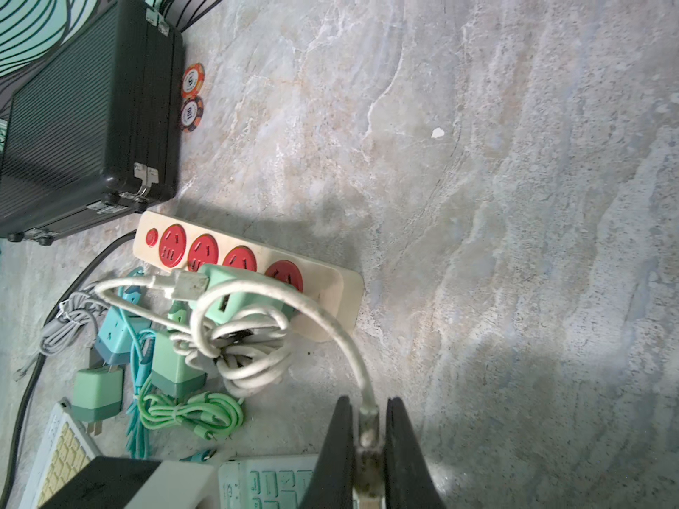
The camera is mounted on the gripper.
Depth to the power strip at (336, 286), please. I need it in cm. 18.7 centimetres
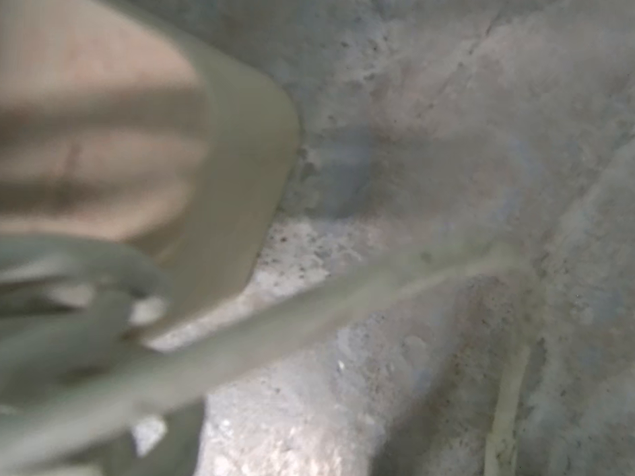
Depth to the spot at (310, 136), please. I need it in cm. 9.3 centimetres
